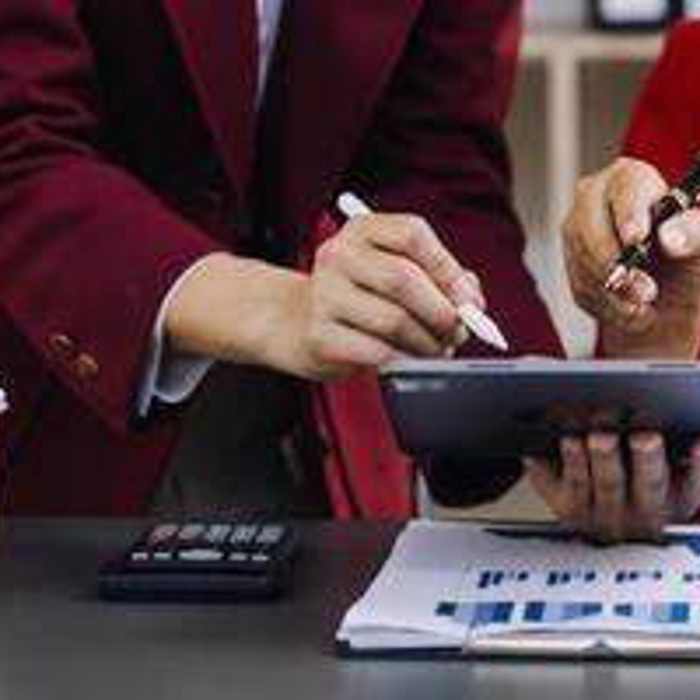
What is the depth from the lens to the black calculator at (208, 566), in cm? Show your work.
Edge pixels: (102, 565), (292, 564)
True size parallel to the image plane ≈ 9.4 cm
Size in pixels = √((292 − 102)² + (565 − 564)²) = 190 px
Focal length ≈ 2410 px
Depth = focal length × true size ÷ size in pixels = 2410 × 9.4 ÷ 190 = 119.2 cm
